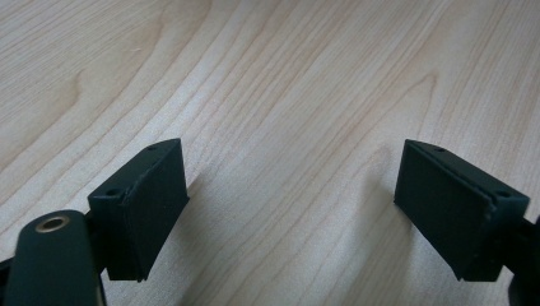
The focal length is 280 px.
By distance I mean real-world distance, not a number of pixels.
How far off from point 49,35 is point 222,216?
131 mm

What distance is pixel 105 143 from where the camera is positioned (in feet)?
0.37

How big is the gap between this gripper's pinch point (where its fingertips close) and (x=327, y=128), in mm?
20

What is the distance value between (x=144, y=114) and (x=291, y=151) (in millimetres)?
65

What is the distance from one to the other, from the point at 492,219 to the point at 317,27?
0.12 m

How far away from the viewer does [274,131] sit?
11.6 centimetres

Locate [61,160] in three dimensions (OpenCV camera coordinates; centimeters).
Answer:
(-8.3, 0.3, 10.9)

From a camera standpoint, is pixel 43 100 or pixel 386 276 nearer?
pixel 386 276

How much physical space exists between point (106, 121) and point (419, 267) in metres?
0.13

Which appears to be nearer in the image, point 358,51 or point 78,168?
point 78,168

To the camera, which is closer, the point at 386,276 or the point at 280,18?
the point at 386,276

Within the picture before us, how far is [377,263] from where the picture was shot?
0.307 feet

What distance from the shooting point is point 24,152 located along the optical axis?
0.11 metres

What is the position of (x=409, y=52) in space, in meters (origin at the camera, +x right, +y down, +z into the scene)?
(0.069, -0.050, 0.136)

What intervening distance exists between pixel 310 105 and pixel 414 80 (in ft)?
0.17

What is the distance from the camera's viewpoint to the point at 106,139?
114 mm

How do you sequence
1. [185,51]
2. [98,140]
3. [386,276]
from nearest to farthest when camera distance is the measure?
[386,276], [98,140], [185,51]

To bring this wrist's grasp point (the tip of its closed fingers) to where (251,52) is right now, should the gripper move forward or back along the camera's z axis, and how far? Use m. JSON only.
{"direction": "forward", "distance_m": 0.023}

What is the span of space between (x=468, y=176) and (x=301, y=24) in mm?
111

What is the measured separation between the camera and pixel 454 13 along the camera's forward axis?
0.490 ft

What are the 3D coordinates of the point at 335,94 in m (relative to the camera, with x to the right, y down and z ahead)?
(0.030, -0.026, 0.124)

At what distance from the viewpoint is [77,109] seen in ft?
0.39

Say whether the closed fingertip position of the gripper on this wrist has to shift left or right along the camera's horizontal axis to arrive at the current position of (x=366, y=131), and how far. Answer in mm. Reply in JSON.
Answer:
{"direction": "right", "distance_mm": 31}

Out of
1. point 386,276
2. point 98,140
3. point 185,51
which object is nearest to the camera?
point 386,276

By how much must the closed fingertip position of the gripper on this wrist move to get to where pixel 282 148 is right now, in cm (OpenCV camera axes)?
(-0.5, -0.4, 0.1)

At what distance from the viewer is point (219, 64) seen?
0.431ft

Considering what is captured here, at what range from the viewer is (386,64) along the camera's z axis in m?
0.13
